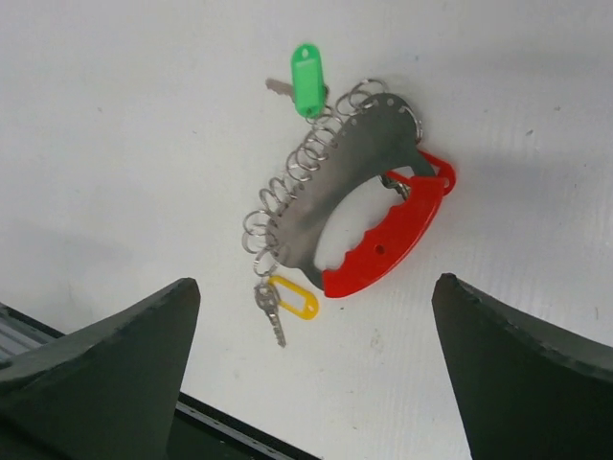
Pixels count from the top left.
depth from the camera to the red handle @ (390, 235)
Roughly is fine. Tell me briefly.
26 cm, roughly.
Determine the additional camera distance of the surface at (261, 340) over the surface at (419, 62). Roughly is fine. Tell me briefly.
10 cm more distance.
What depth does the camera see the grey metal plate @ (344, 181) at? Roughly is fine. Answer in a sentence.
That's 28 cm.
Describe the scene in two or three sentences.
A curved grey metal key holder with a red grip lies on a plain white surface, with a row of small metal rings along its outer edge. Keys with green, yellow and red tags are around it. Two dark gripper fingers reach in from the bottom corners.
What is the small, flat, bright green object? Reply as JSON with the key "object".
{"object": "key tag"}
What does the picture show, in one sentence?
A grey and red key holder with several rings and colour-tagged keys lies on a white surface in front of a gripper.
